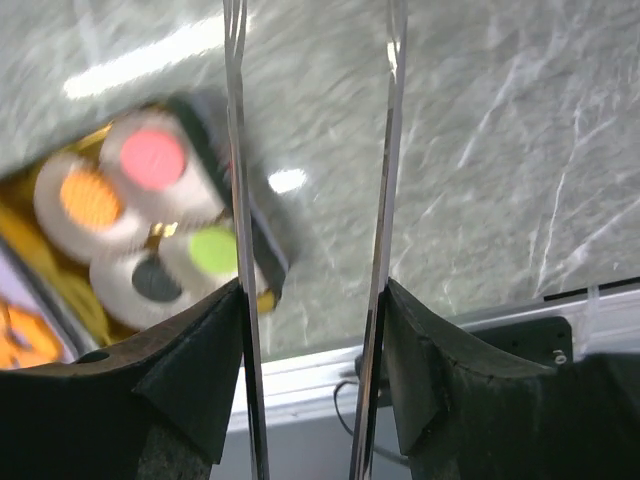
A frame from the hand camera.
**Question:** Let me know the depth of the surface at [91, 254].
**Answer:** 34.5cm.

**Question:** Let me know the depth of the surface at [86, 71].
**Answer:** 28.1cm.

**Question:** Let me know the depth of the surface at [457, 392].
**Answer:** 6.2cm.

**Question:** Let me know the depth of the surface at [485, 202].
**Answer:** 30.8cm.

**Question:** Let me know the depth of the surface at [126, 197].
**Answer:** 30.6cm.

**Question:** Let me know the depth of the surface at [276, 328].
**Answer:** 38.1cm.

